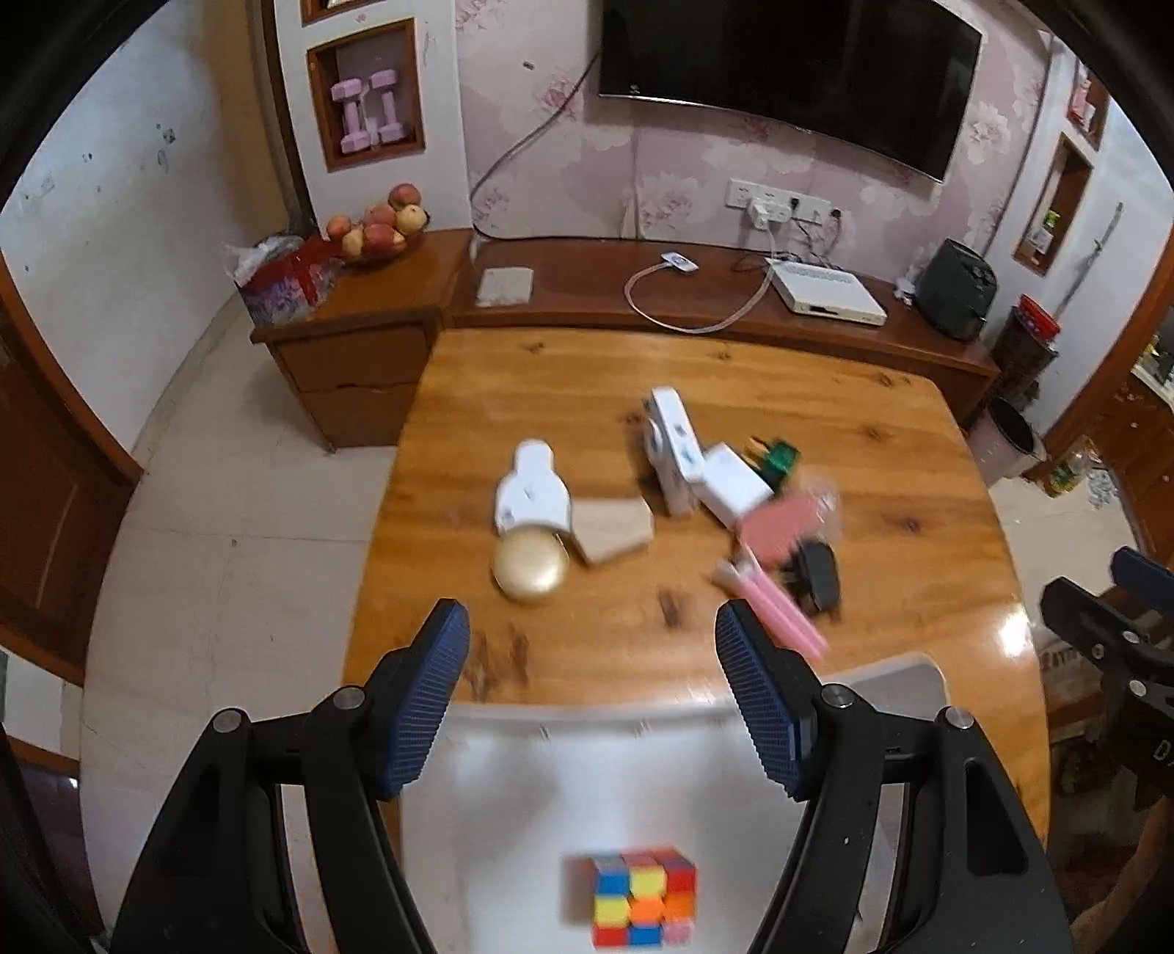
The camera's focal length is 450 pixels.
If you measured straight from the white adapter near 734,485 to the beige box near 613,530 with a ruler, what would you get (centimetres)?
11

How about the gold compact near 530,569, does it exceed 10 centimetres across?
no

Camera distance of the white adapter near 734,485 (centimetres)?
34

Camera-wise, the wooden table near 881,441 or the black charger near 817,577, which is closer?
black charger

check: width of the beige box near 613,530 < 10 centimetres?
yes

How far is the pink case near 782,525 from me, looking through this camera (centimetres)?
32

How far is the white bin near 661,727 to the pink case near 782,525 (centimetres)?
17

